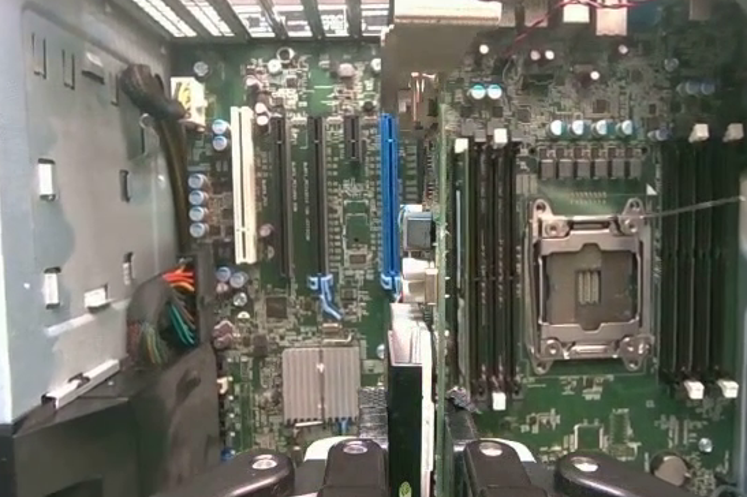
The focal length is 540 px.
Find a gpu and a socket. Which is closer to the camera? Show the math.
Gpu: at (410, 425), depth ~ 12.3 cm
Socket: at (589, 280), depth ~ 31.5 cm
Comparison: 12.3 < 31.5
Closer to the camera: gpu
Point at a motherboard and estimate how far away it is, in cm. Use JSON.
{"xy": [347, 180], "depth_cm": 30.9}
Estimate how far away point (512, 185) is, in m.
0.307
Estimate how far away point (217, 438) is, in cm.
29.0
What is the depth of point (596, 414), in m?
0.322
